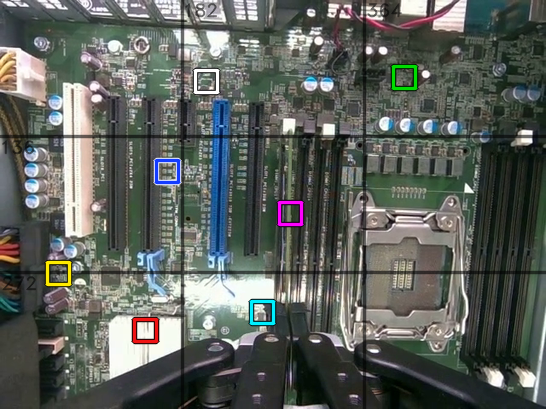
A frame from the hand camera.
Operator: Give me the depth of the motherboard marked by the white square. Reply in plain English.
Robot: Estimated at 0.199 m.
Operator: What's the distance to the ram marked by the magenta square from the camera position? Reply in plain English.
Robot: Depth: 0.207 m.
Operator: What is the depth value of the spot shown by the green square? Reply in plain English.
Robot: 0.202 m or so.
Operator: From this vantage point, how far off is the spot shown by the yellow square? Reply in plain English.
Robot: Maybe 0.208 m.
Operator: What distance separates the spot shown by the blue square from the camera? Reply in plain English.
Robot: About 0.203 m from the camera.
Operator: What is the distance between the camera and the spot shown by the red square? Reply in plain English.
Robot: Looks like 0.205 m.
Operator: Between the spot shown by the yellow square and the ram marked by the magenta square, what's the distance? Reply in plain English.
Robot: My estimate is 0.150 m.
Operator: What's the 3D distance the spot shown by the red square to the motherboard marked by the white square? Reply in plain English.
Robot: About 0.155 m, straight-line.
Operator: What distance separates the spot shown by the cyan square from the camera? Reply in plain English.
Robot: About 0.214 m from the camera.
